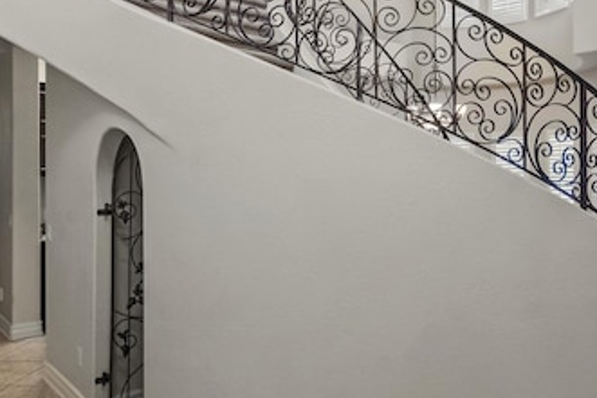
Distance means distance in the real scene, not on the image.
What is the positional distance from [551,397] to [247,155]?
188 centimetres

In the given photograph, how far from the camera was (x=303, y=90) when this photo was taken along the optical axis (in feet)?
8.54

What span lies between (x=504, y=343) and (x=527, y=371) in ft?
0.64

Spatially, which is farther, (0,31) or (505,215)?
(0,31)

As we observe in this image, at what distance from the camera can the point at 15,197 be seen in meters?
5.95

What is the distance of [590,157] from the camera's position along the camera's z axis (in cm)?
278

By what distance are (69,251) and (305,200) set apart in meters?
2.19

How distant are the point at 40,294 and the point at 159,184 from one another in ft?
12.7

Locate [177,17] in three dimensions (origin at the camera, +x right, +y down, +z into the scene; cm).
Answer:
(-70, -109, 335)

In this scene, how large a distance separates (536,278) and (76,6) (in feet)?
8.77

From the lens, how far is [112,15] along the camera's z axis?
9.47 feet

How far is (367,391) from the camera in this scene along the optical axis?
8.70 feet

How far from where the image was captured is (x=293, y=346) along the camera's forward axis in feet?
8.86

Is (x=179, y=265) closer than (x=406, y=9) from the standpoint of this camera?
Yes

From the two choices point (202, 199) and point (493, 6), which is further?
point (493, 6)

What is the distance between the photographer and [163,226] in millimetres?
2976

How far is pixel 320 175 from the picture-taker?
2601 mm

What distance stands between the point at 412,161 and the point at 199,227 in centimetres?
109

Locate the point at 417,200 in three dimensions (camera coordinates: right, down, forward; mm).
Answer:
(555, 5, 2552)

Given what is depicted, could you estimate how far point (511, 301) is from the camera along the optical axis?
2.60 metres

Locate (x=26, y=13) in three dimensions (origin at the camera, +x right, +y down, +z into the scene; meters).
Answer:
(-1.38, -0.96, 2.99)

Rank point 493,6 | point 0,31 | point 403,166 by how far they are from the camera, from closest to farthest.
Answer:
point 403,166 < point 0,31 < point 493,6

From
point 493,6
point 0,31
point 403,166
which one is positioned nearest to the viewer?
point 403,166
